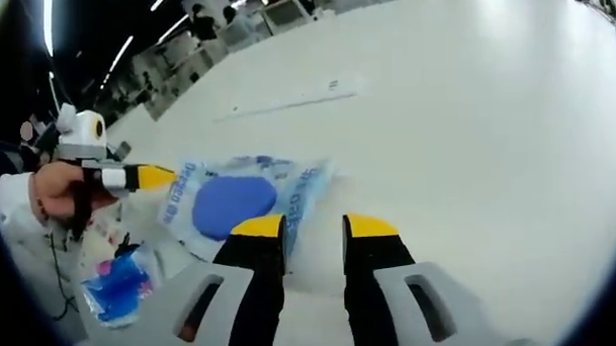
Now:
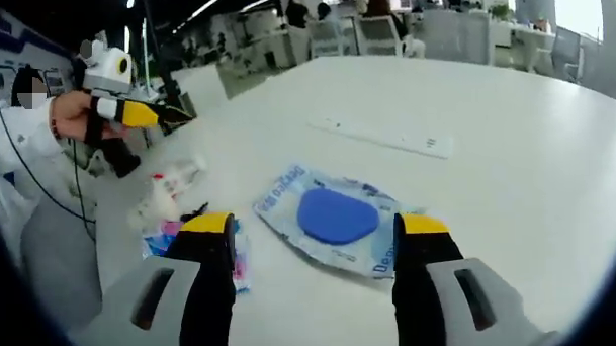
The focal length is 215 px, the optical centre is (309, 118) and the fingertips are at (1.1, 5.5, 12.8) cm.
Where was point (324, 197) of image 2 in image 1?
[217, 187]
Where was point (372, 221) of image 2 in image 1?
[268, 195]
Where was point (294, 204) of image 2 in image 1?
[190, 205]
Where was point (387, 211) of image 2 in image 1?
[284, 179]
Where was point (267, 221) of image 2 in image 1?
[170, 232]
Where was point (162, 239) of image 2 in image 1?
[98, 280]
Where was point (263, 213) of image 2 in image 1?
[168, 226]
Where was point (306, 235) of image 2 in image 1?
[202, 235]
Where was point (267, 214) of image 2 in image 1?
[171, 225]
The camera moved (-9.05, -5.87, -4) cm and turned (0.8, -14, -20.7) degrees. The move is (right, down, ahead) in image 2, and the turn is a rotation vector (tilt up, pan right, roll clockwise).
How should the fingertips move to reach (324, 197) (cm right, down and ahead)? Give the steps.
Same point in image 1: (217, 187)
Lens distortion: too large to triangulate
Depth ≈ 27.2 cm
Right of the camera ≈ 2.0 cm
Down from the camera ≈ 10.7 cm
From the fingertips = (right, down, depth) - fingertips = (2.0, 10.7, 27.2) - (1.1, 5.5, 12.8) = (0.9, 5.2, 14.4) cm
Between the fingers? no
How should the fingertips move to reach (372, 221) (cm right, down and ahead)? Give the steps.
Same point in image 1: (268, 195)
Lens distortion: too large to triangulate
Depth ≈ 22.1 cm
Right of the camera ≈ 7.4 cm
Down from the camera ≈ 12.0 cm
From the fingertips = (right, down, depth) - fingertips = (7.4, 12.0, 22.1) - (1.1, 5.5, 12.8) = (6.3, 6.5, 9.3) cm
Between the fingers? no
